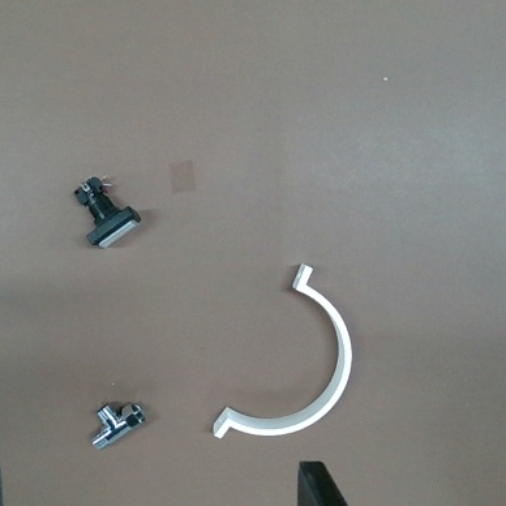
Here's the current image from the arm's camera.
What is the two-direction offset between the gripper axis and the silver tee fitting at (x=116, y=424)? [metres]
Left: 0.059 metres and down: 0.111 metres.
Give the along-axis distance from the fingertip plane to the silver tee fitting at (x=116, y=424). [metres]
Approximately 0.344 metres.
